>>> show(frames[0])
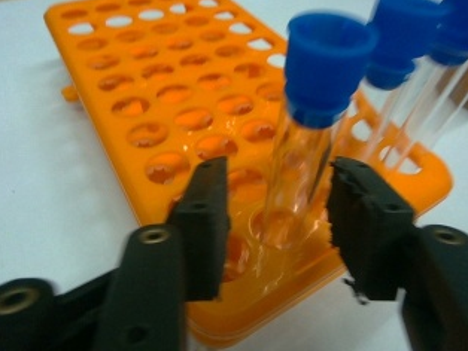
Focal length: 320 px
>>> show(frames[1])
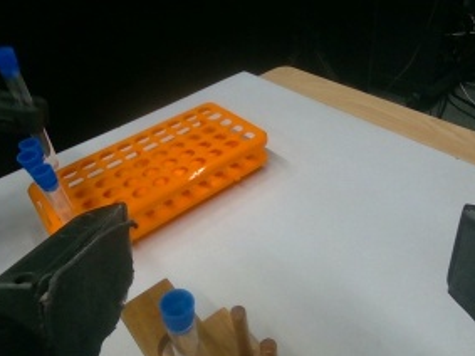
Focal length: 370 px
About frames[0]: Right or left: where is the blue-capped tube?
right
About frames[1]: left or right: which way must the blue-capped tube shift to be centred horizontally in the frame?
right
